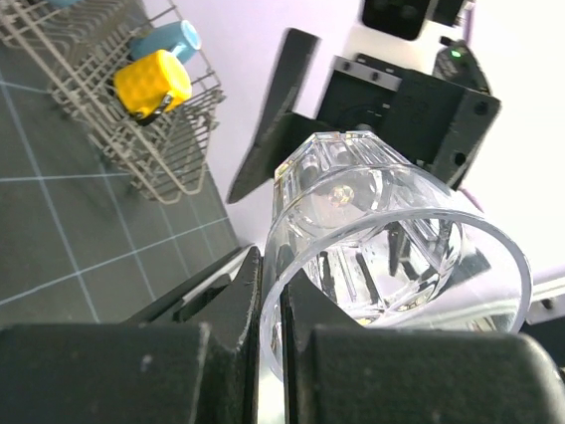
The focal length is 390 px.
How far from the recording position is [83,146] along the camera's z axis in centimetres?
48.9

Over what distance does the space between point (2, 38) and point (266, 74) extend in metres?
0.527

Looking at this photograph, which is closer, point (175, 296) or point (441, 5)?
point (441, 5)

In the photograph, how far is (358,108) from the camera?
0.269 metres

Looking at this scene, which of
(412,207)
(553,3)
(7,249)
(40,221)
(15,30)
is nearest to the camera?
(412,207)

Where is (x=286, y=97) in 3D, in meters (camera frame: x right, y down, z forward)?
(0.003, -0.071, 0.241)

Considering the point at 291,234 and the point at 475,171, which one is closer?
the point at 291,234

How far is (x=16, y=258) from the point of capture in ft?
1.152

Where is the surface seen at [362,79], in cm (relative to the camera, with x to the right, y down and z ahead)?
(5.3, -8.8, 25.7)

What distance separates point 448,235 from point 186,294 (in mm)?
512

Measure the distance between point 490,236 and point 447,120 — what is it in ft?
0.504

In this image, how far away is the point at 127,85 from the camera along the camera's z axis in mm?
582

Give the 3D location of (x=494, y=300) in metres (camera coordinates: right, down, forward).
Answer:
(0.068, 0.028, 0.124)

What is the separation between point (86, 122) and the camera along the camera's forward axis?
50.7 centimetres

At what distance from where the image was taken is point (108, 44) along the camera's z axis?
63.1 centimetres

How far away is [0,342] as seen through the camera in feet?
0.111

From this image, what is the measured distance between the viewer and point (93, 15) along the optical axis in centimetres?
61.5

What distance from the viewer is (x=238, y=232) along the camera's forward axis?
887mm

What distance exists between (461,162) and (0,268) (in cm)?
37.3

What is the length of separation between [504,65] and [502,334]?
0.887 meters

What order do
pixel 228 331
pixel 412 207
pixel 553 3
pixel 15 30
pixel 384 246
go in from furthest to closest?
pixel 553 3 > pixel 15 30 > pixel 384 246 > pixel 412 207 > pixel 228 331

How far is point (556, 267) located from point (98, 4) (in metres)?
0.985

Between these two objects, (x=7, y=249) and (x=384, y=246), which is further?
(x=7, y=249)
